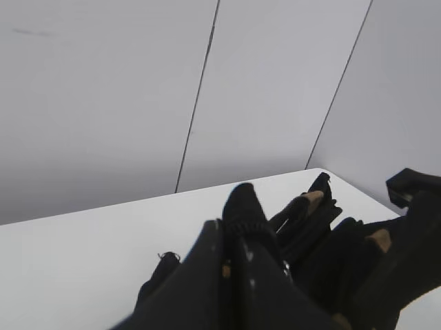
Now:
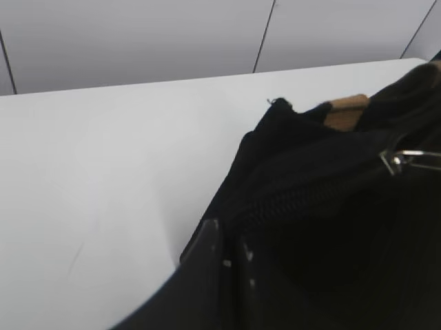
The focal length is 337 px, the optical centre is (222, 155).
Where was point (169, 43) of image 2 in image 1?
[90, 171]
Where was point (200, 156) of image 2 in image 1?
[119, 290]
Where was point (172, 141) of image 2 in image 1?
[88, 276]
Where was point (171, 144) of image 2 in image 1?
[87, 280]
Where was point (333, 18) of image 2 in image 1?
[243, 141]
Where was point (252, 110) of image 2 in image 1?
[173, 232]
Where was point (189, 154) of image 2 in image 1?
[106, 289]
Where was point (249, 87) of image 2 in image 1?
[170, 209]
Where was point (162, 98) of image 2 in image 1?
[81, 229]
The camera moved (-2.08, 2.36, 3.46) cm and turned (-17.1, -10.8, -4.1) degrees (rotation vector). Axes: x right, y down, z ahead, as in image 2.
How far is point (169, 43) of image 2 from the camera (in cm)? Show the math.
Same point in image 1: (90, 171)
Lens distortion: small
With the camera's turn undone = (90, 171) rotated by (17.1, 10.8, 4.1) degrees = (159, 63)
Disparity in y = 63 - 43 = 20 px
Pixels from centre = 63 - 155 = -92 px
Depth = (focal length * move down - pixels from centre * move ahead) / disparity = (337 * 2.36 - (-92) * 3.46) / 20 = (795.32 - (-318.32)) / 20 = 1113.64 / 20 = 55.7 cm
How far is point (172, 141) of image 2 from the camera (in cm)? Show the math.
Same point in image 1: (88, 276)
Lens distortion: small
With the camera's turn undone = (88, 276) rotated by (17.1, 10.8, 4.1) degrees = (159, 160)
Disparity in y = 160 - 141 = 19 px
Pixels from centre = 160 - 155 = 5 px
Depth = (focal length * move down - pixels from centre * move ahead) / disparity = (337 * 2.36 - 5 * 3.46) / 19 = (795.32 - 17.3) / 19 = 778.02 / 19 = 40.9 cm
